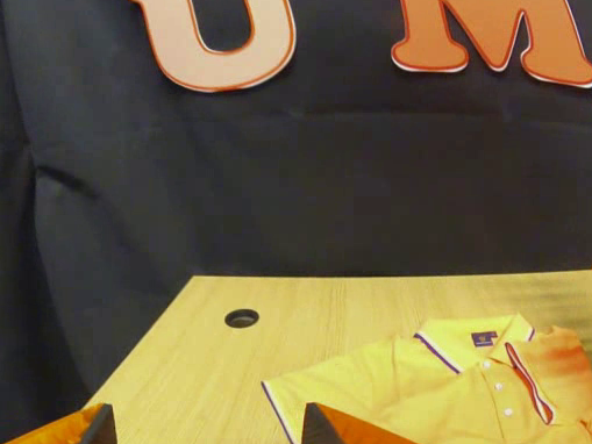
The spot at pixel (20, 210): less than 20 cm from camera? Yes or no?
No.

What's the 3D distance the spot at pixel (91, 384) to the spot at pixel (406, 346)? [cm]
66.2 cm.

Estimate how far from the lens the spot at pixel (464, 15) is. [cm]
46.2 cm.

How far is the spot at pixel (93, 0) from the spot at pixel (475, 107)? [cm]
73.3 cm.

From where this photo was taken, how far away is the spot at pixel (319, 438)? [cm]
12.8 cm.

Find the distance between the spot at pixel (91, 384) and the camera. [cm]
65.5 cm.

